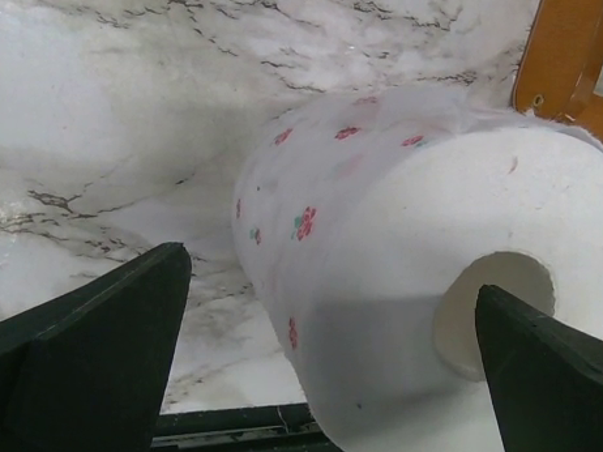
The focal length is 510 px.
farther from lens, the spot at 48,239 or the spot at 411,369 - The spot at 48,239.
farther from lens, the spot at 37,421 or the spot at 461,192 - The spot at 461,192.
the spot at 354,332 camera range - 12 cm.
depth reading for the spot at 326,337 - 12 cm.
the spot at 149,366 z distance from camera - 13 cm.
